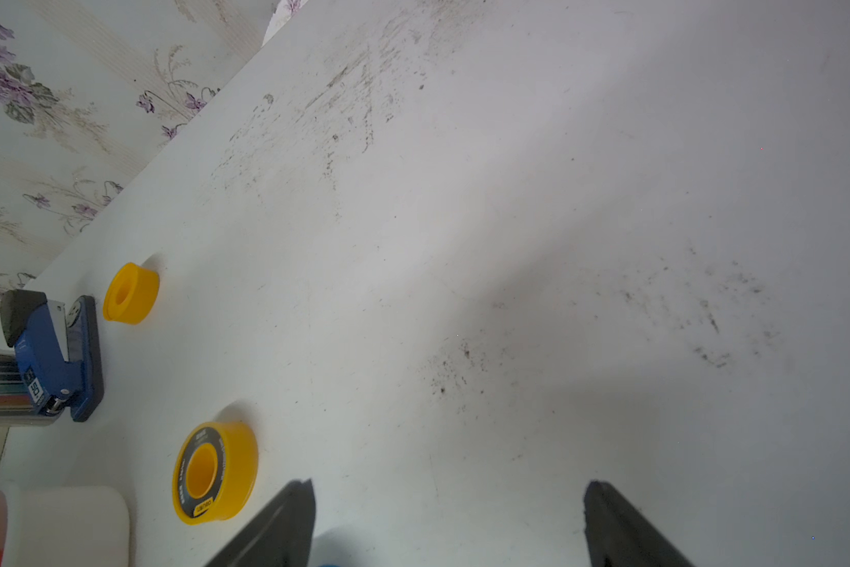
What advance is still needed to bring the fingertips level with the orange sealing tape spool at (131, 294), in mm? About 230 mm.
To get my fingers lined up with the orange sealing tape spool at (131, 294), which way and how far do I move sideways, in mm? Probably 295 mm to the left.
